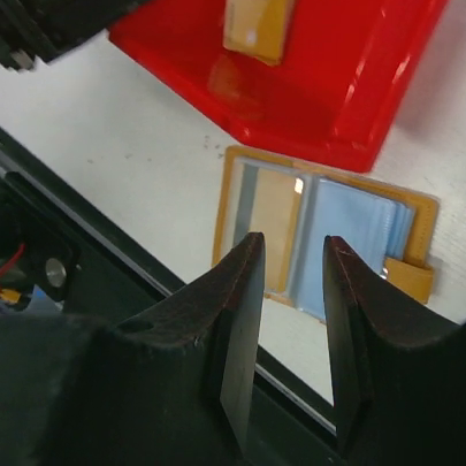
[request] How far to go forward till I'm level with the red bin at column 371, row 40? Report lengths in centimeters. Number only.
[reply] 9.8
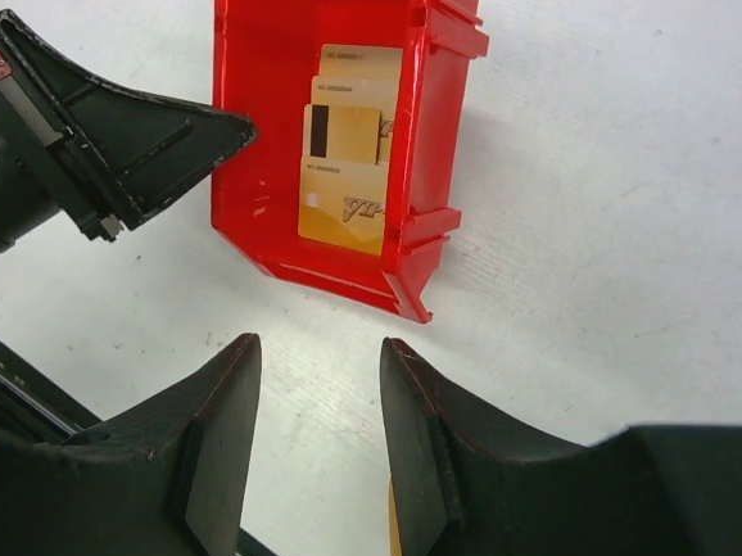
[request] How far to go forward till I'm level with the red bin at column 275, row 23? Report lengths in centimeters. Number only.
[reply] 20.8
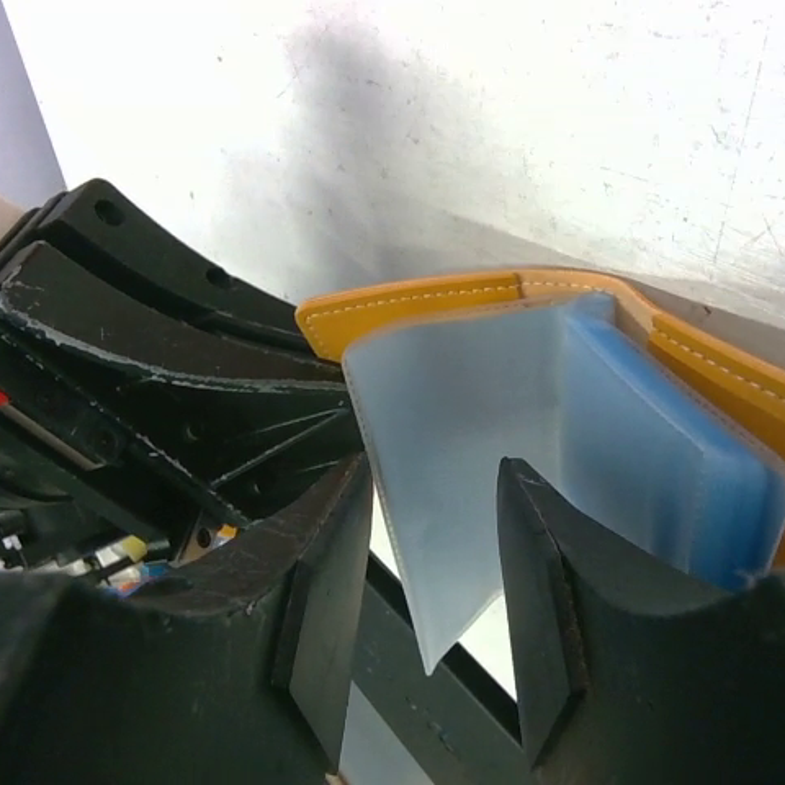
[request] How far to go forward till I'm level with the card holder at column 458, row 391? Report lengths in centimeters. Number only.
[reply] 1.0
